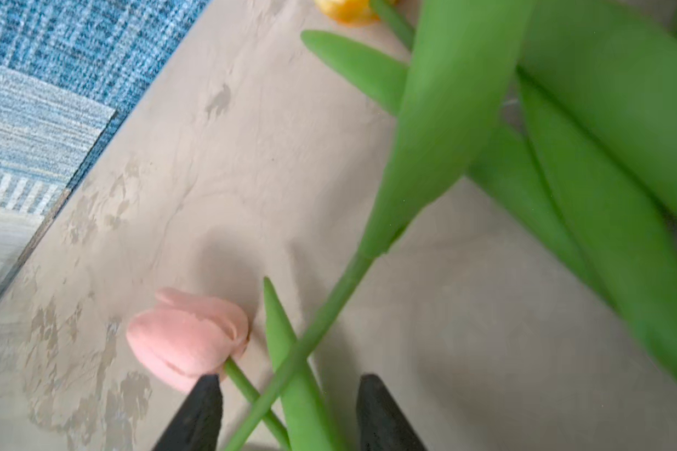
Is a left pan the correct fix for the pink tulip near <182, 338> being off-centre?
Yes
In photo terms, if a rope tied to the pink tulip near <182, 338> is pulled leftwards, does the pink tulip near <182, 338> move away from the centre or toward the centre?
Away from the centre
